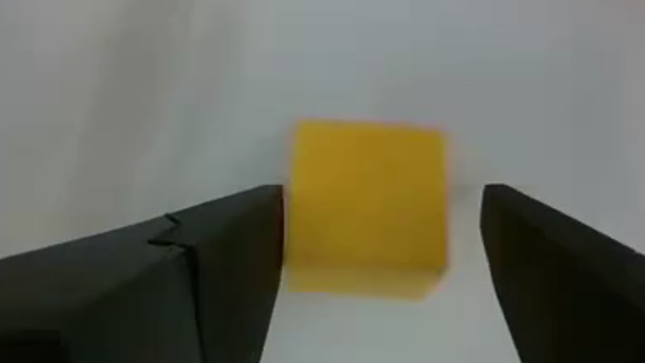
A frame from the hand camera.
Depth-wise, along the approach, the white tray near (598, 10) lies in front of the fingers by 4.8 cm.
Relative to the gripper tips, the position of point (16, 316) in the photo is lower.
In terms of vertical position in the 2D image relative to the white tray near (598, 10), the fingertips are further down.
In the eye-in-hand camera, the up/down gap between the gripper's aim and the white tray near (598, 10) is 3.3 cm up.
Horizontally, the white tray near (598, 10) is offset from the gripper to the right.
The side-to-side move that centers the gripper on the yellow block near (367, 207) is 0.4 cm left.
